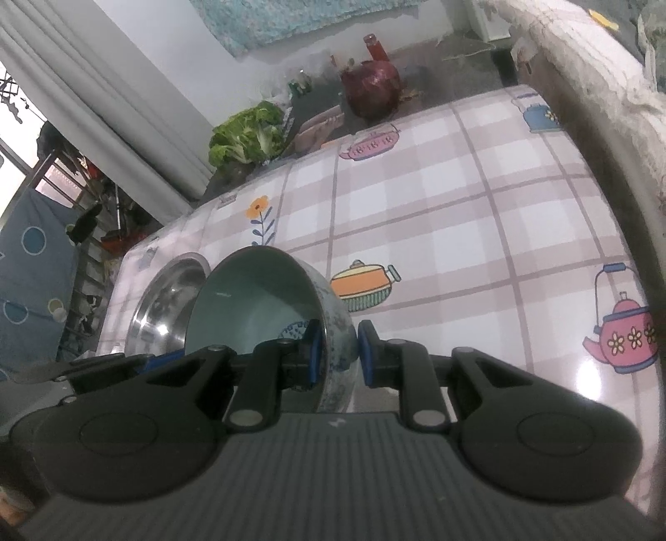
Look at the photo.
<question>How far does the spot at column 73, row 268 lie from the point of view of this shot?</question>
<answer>179.9 cm</answer>
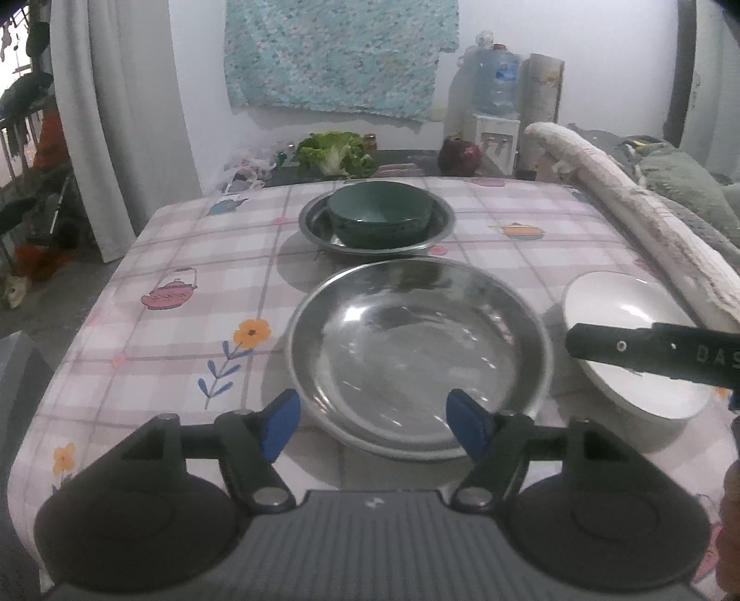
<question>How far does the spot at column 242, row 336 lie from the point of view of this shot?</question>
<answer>30.0 cm</answer>
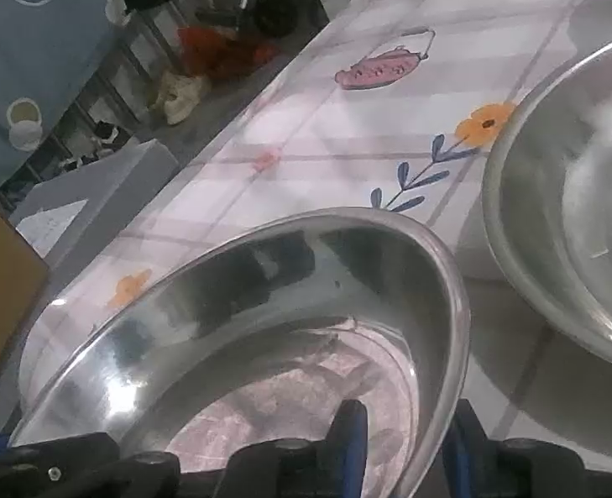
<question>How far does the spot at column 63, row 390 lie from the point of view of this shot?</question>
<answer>21.9 cm</answer>
